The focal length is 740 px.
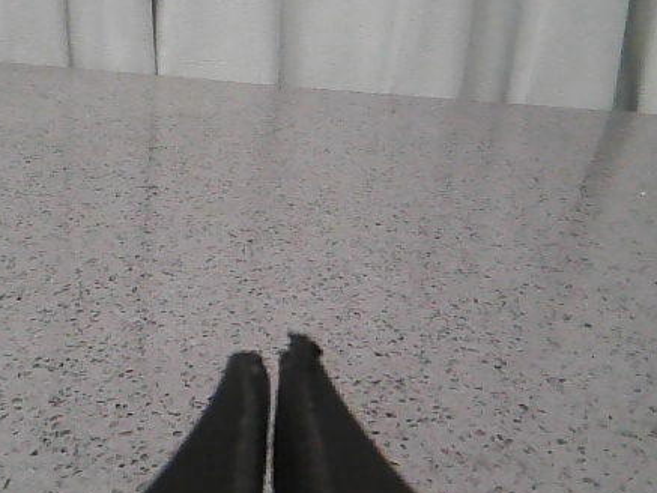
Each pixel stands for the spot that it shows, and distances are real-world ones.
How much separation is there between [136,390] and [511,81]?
1.620 ft

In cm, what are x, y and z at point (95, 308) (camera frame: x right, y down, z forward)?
(-9.4, 2.5, 29.5)

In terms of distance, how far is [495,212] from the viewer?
42.9 centimetres

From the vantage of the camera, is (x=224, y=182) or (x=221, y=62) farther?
(x=221, y=62)

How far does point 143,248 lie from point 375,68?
1.145 ft

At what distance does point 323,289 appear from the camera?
329 millimetres

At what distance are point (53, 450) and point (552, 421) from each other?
166mm

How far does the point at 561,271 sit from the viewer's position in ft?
1.22

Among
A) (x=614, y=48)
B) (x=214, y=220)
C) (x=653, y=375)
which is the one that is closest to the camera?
(x=653, y=375)

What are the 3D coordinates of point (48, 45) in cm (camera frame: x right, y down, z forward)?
(-23.2, -16.7, 59.5)

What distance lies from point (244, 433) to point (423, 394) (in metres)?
0.19

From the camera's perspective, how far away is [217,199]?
404 mm

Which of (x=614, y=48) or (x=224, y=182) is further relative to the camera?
(x=614, y=48)

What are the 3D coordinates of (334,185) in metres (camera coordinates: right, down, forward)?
(0.004, -0.036, 0.440)

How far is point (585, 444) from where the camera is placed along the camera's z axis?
0.26m

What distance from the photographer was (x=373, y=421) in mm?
256

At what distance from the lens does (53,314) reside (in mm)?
288

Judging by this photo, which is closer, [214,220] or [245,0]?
[214,220]

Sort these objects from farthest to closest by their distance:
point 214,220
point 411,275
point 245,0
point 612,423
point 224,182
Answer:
point 245,0 → point 224,182 → point 214,220 → point 411,275 → point 612,423

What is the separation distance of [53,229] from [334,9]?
0.35m

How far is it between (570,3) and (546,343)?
15.65 inches

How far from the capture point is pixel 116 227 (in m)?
0.36

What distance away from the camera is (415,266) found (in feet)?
1.18
